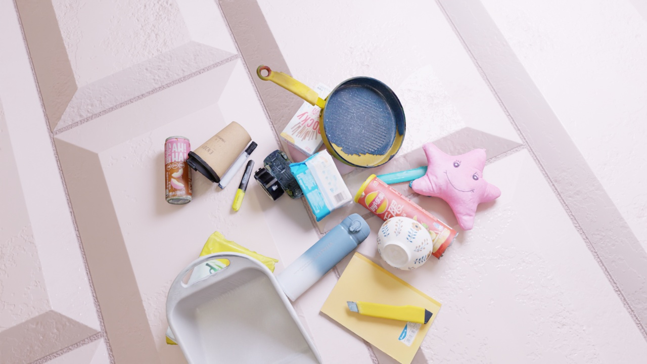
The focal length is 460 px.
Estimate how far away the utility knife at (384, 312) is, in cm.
93.2
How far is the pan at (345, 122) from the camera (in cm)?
96.2
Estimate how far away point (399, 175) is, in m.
1.02
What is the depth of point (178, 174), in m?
1.01
